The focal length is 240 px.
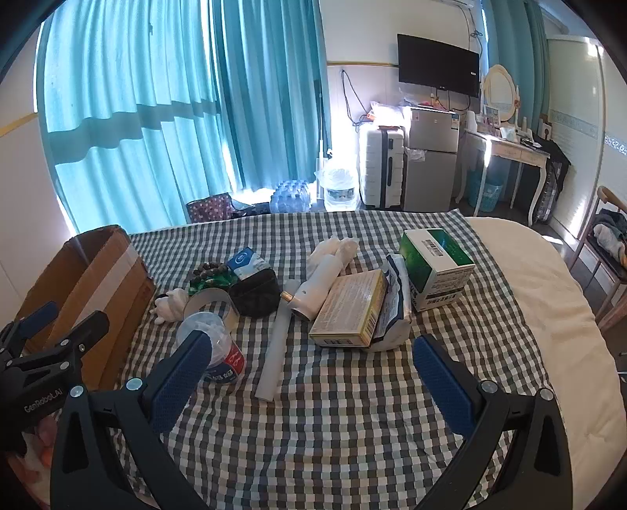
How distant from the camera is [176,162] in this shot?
1.281 meters

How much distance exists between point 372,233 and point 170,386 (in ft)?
1.400

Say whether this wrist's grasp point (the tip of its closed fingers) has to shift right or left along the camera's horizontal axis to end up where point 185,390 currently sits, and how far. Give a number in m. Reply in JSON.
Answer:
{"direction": "left", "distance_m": 0.049}

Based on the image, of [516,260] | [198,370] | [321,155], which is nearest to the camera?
[198,370]

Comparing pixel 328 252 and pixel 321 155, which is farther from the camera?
pixel 321 155

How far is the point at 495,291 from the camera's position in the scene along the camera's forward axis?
0.315 m

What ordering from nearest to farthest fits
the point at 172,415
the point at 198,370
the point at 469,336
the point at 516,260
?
1. the point at 172,415
2. the point at 198,370
3. the point at 469,336
4. the point at 516,260

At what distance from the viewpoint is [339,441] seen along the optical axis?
0.655ft

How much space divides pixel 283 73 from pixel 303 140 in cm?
61.3

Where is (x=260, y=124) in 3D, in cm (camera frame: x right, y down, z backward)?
(-44.9, -116.3, -175.4)

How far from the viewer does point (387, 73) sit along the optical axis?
1341 mm

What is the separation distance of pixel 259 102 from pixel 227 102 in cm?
28.4

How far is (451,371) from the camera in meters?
0.070

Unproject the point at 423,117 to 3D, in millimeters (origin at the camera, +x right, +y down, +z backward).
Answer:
(708, -942, -1238)

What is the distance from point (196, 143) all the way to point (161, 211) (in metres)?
0.655

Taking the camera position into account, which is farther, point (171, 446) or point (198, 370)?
point (171, 446)

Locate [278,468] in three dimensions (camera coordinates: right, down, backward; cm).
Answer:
(-3.5, 20.6, -17.7)

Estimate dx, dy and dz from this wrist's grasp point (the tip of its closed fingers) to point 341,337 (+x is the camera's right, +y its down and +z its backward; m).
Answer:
(0.029, 0.044, -0.125)

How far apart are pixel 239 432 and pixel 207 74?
7.097 ft

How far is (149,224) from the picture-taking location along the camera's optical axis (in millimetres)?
1051

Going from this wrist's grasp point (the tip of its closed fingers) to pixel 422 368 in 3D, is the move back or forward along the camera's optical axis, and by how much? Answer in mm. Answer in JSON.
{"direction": "back", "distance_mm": 40}

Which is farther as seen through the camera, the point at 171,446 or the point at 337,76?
the point at 337,76

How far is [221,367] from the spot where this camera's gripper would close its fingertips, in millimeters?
159

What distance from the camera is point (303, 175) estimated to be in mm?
2003

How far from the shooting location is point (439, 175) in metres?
1.462

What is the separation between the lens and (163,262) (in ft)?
1.466

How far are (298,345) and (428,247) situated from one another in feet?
0.688
